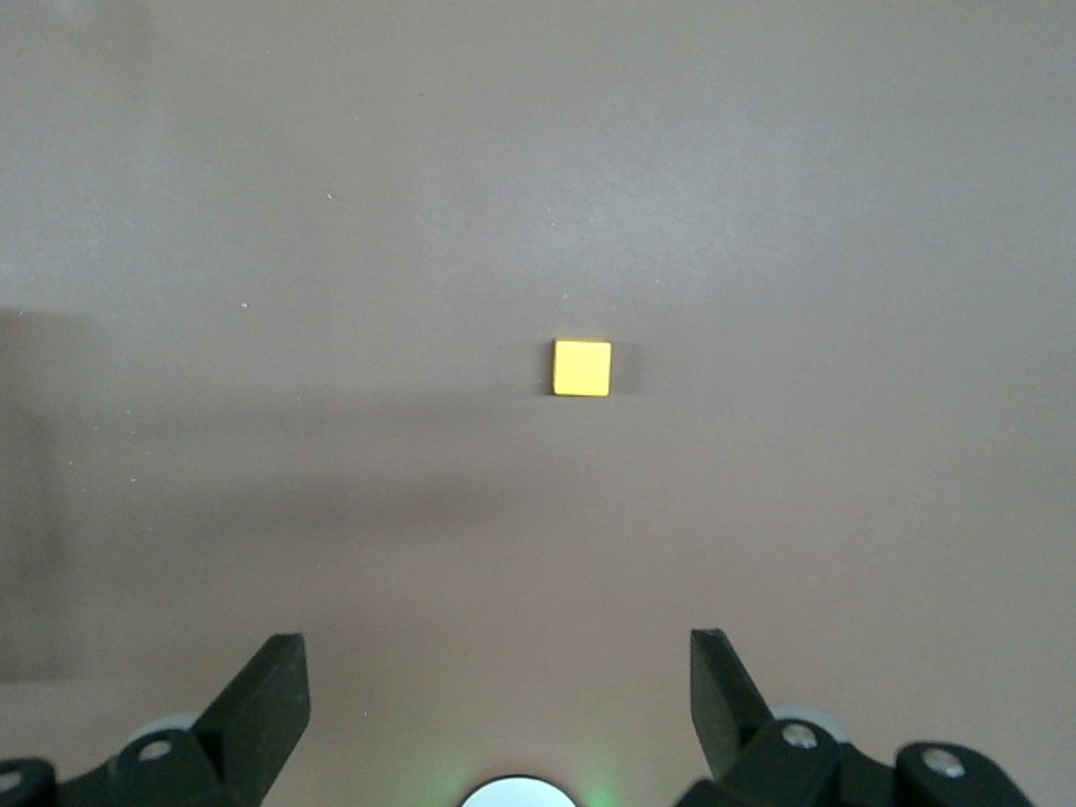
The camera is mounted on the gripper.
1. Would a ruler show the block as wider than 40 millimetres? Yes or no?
yes
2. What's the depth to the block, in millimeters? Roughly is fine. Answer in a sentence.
The block has a depth from the camera of 617 millimetres.
